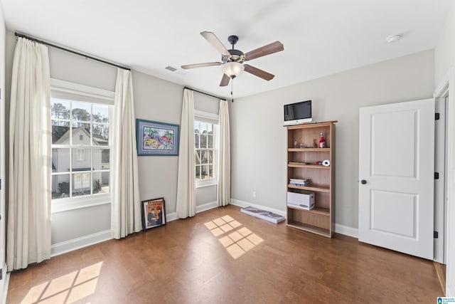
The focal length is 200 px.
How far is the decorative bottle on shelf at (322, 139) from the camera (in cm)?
340.1
